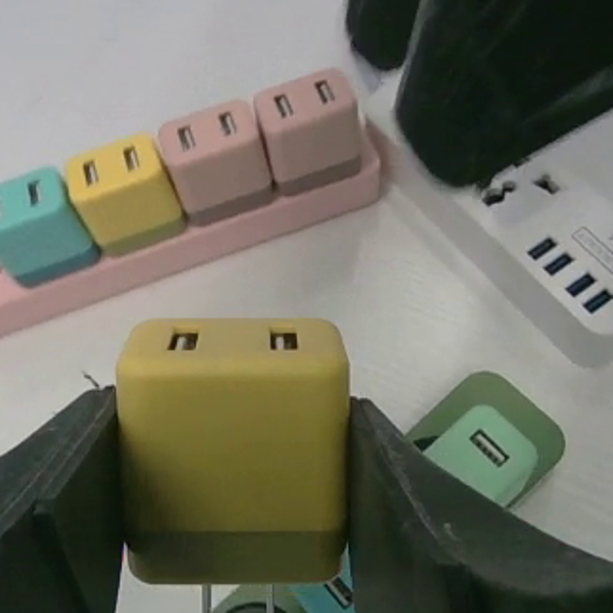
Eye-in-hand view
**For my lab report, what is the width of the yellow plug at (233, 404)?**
3.8 cm

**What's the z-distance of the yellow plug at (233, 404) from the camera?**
12.3 cm

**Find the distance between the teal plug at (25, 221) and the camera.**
30.3 cm

